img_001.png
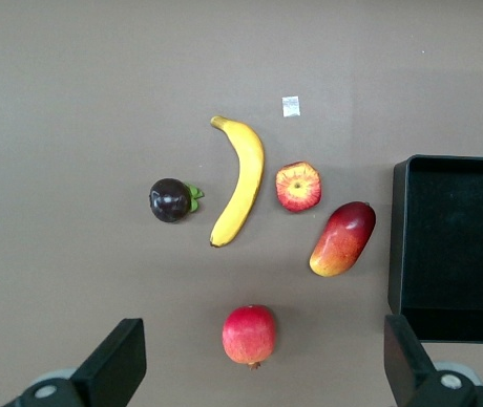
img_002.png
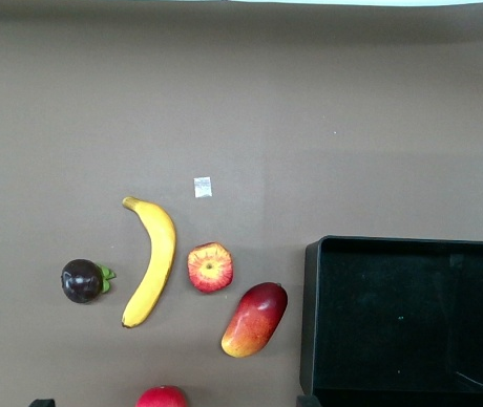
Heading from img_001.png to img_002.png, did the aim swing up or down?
up

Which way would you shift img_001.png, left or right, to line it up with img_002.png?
left

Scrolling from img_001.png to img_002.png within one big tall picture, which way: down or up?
up

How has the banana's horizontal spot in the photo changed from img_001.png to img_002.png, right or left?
left

